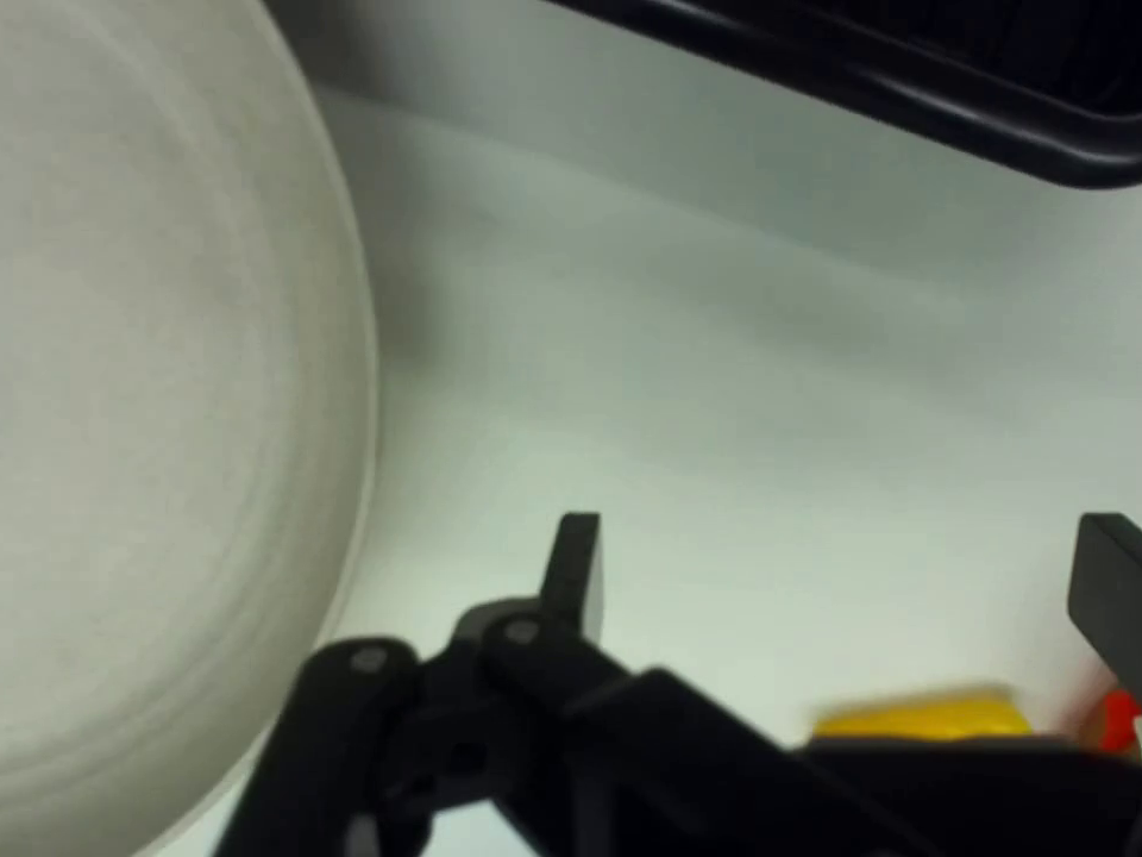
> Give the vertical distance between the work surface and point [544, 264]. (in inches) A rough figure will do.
0
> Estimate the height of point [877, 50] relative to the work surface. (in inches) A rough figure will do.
1
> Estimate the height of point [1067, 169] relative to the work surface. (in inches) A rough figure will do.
1
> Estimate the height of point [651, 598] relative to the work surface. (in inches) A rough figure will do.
0
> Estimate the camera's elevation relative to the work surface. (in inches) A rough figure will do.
8
